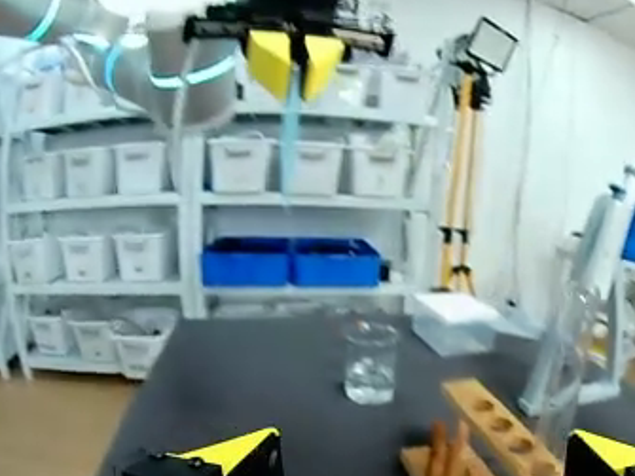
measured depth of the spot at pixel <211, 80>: 0.41 m
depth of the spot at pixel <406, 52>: 2.32 m
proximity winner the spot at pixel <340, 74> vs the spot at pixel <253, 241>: the spot at pixel <340, 74>
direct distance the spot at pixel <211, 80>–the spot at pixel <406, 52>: 2.26 m
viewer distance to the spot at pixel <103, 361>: 1.86 m
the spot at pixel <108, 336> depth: 1.81 m
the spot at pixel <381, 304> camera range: 2.41 m
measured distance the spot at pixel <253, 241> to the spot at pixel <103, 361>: 1.09 m
